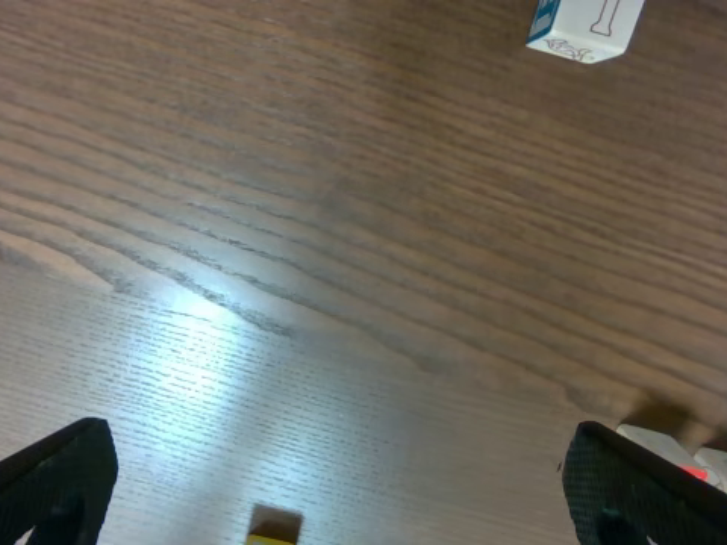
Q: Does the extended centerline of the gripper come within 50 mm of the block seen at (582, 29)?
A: No.
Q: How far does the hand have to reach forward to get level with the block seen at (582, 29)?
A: About 14 cm.
